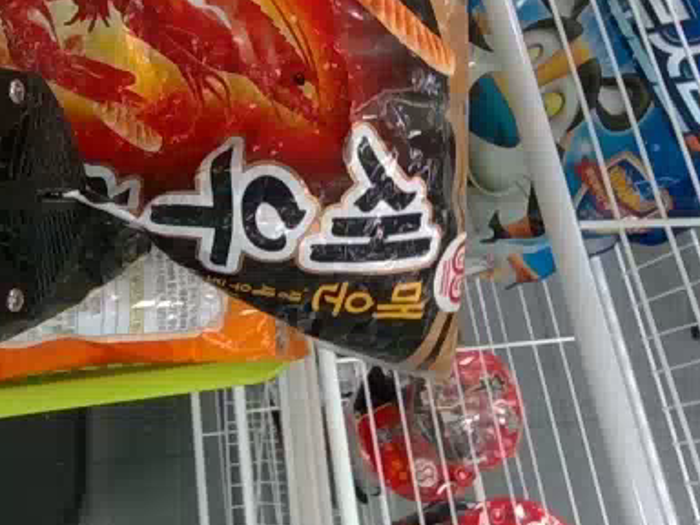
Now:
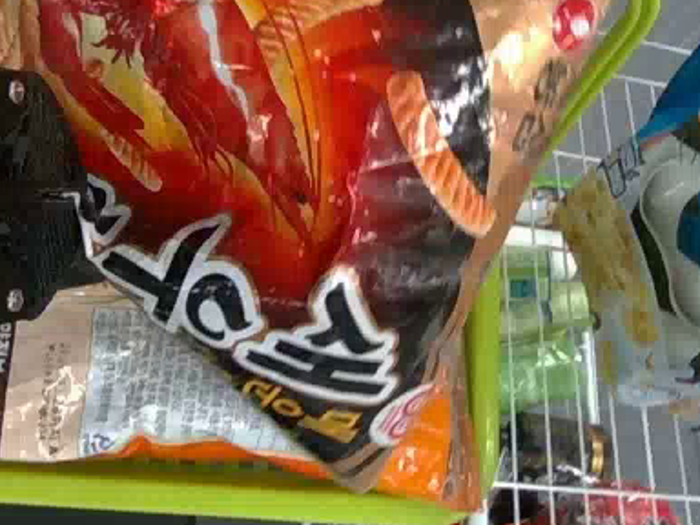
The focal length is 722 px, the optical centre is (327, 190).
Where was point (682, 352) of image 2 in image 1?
[483, 216]
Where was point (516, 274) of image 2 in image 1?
hidden
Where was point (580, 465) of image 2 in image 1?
hidden
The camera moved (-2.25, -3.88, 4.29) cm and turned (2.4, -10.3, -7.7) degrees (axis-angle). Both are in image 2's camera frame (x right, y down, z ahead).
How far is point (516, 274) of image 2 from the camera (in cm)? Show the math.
In image 1: hidden, so can't triangulate
Estimated depth: about 73.4 cm
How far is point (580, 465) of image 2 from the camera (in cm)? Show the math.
In image 1: hidden, so can't triangulate
Estimated depth: about 67.8 cm
